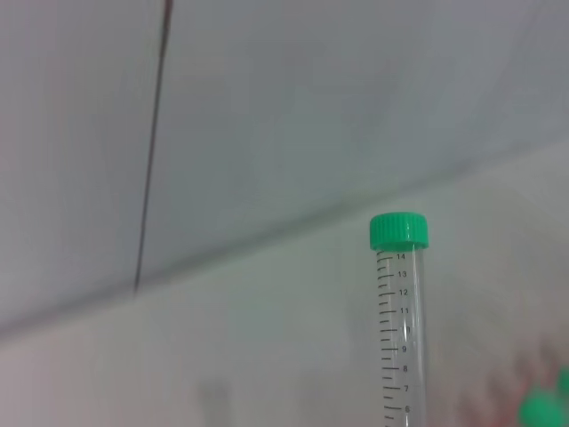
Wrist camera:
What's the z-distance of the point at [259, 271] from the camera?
0.425 m
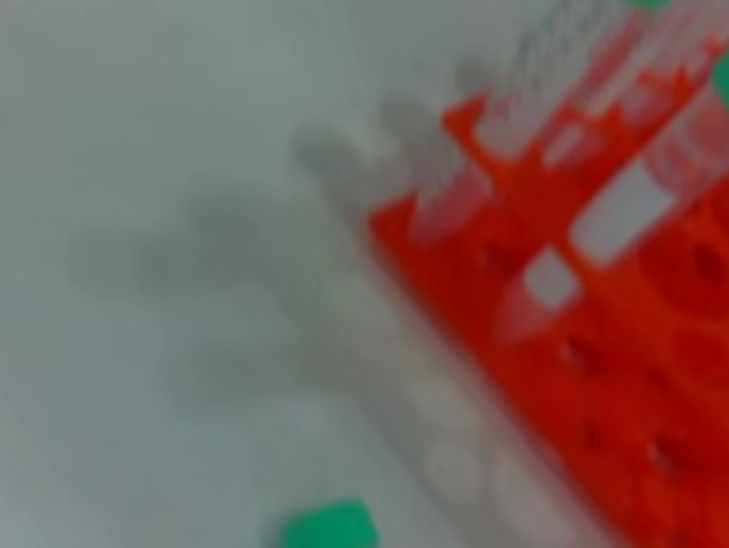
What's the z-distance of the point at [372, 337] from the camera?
0.287 m
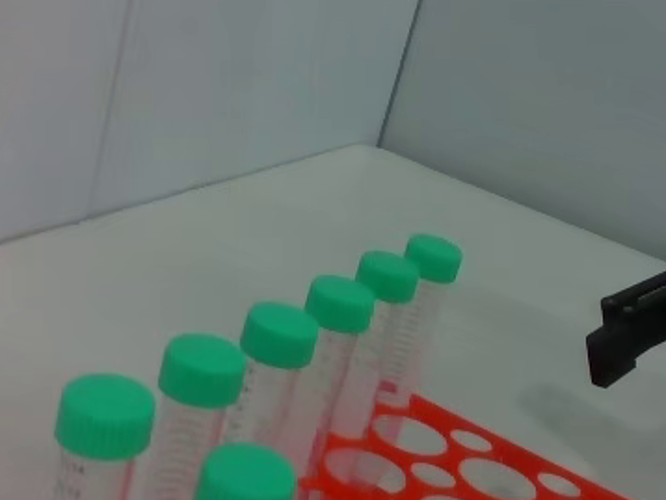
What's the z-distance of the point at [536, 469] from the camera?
0.416 m
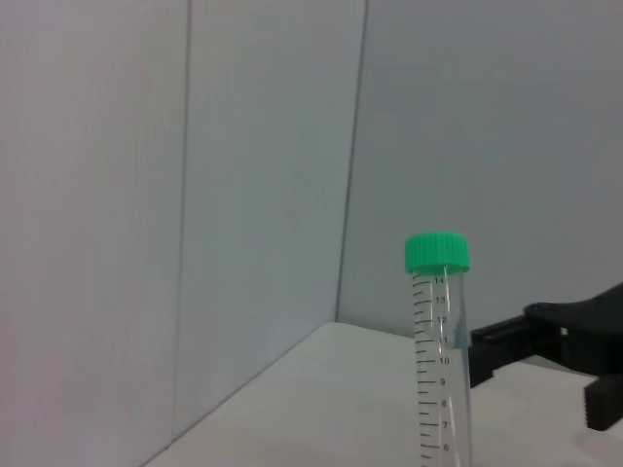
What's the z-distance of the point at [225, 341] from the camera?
0.600 m
